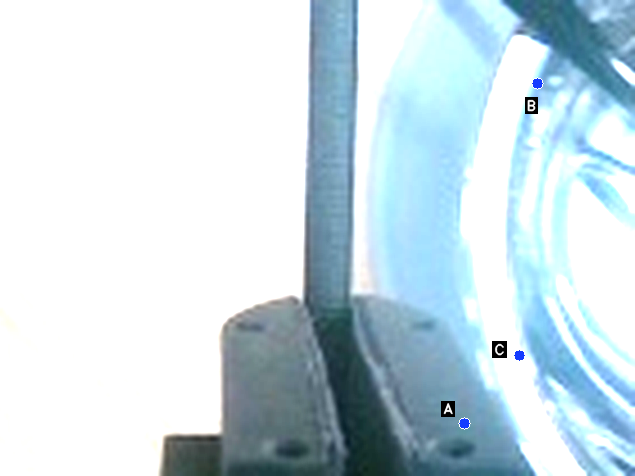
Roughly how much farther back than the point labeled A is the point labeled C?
8.2 cm.

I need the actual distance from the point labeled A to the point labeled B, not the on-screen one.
9.1 cm.

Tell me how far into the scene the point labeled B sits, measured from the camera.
16.0 cm.

